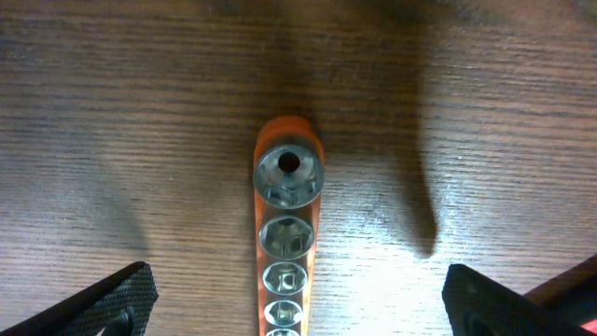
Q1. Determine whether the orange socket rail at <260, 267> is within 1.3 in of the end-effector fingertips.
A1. yes

